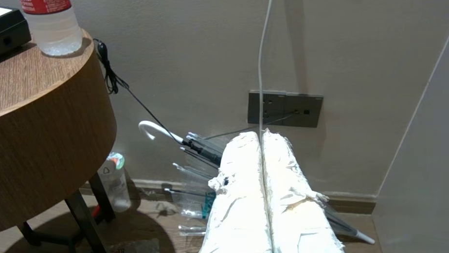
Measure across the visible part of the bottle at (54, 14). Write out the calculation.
Actual span ≈ 6.6 cm
Edges: (28, 23), (72, 8)
Span in pixels = √((72 - 28)² + (23 - 8)²) = 46 px
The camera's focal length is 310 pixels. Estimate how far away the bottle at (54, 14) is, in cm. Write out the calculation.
Distance = focal length × actual span / span in pixels = 310 × 6.6 / 46 = 44.5 cm
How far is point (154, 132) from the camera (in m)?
0.845
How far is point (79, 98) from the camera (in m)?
0.437
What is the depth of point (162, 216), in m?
1.002
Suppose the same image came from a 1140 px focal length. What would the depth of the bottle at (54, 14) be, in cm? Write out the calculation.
Distance = focal length × actual span / span in pixels = 1140 × 6.6 / 46 = 163.6 cm
